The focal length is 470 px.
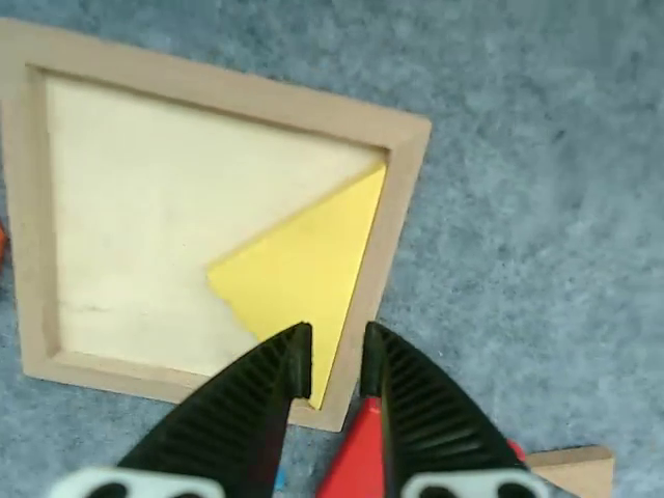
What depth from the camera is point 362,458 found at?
0.620 feet

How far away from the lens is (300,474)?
8.17 inches

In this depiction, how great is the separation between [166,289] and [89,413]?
0.234 ft

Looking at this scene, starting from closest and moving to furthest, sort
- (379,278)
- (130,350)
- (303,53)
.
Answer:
(303,53) → (379,278) → (130,350)

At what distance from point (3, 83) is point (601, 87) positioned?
0.170m

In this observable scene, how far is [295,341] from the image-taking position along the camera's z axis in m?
0.114

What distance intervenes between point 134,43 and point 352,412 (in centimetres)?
15.1

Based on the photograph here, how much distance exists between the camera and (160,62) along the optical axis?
0.419 ft

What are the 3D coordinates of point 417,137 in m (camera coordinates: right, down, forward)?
(0.021, -0.032, 0.134)

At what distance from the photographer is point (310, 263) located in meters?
0.152

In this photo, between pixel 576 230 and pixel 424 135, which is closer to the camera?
pixel 424 135

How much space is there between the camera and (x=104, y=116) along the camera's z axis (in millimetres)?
139

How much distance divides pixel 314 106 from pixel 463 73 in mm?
43

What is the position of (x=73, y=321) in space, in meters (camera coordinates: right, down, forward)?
(-0.098, 0.026, 0.171)

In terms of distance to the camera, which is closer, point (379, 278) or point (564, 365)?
point (379, 278)

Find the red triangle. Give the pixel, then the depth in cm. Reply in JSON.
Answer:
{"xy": [358, 461], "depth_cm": 19.0}

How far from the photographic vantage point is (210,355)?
0.176 metres

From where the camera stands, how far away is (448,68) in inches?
5.25
